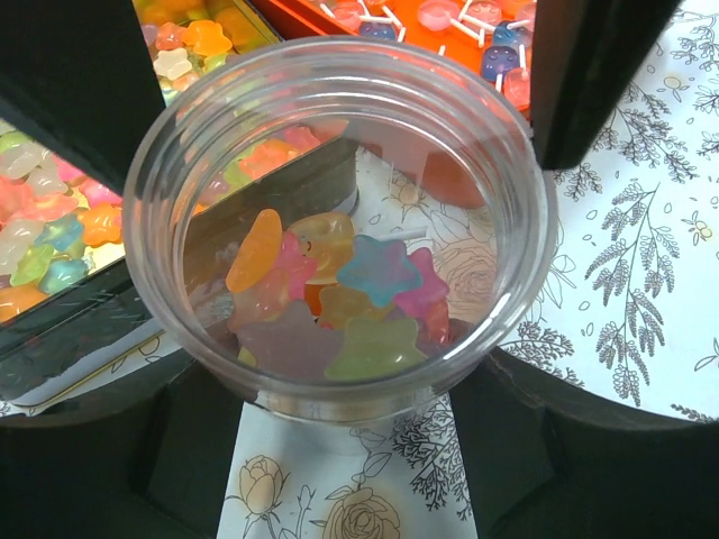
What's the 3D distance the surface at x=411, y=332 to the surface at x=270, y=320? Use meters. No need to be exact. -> 0.03 meters.
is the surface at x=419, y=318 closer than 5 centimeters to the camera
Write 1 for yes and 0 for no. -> 0
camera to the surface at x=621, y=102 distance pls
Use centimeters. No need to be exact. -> 23 centimeters.
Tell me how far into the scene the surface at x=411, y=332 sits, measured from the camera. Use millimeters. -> 99 millimeters.
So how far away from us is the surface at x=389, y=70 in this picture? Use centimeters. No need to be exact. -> 8 centimeters.
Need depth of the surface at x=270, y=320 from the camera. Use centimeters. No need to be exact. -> 10 centimeters.
